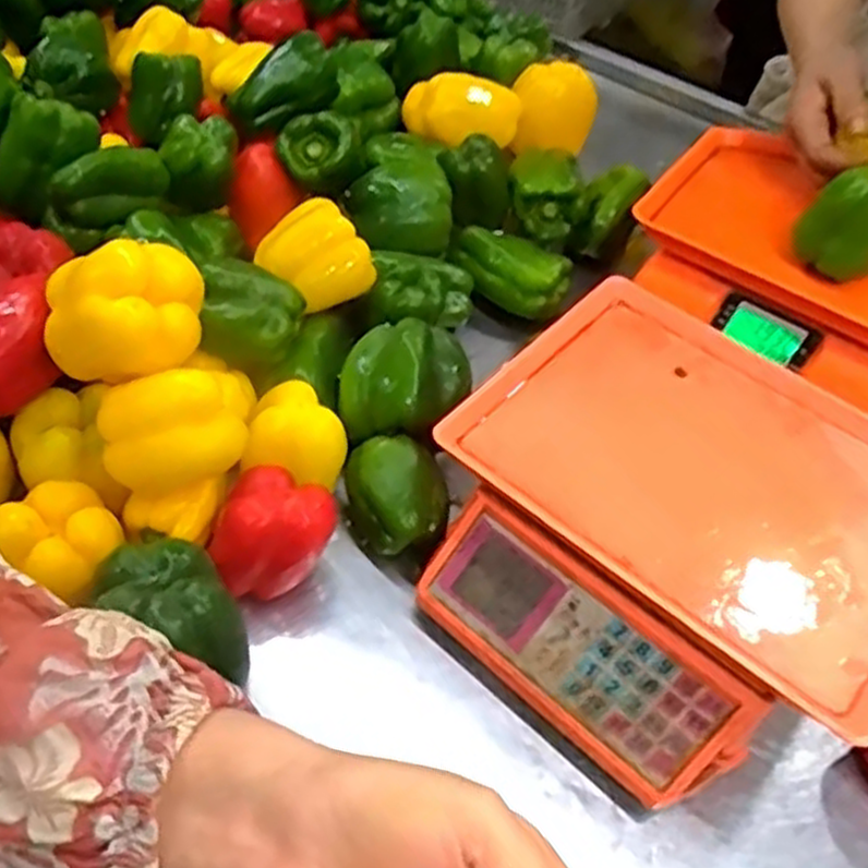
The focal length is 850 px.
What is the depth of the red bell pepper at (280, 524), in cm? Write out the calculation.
Endpoints: (292, 477), (233, 596)
Real size ~ 9.5 cm
Size in the image = sqrt((292 - 233)**2 + (596 - 477)**2) = 133 px
Depth = focal length * real size / size in the image = 850 * 9.5 / 133 = 60.7 cm
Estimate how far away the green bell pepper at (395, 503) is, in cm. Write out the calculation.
Endpoints: (394, 434), (394, 558)
Real size ~ 9.4 cm
Size in the image = 558 - 434 = 124 px
Depth = focal length * real size / size in the image = 850 * 9.4 / 124 = 64.4 cm
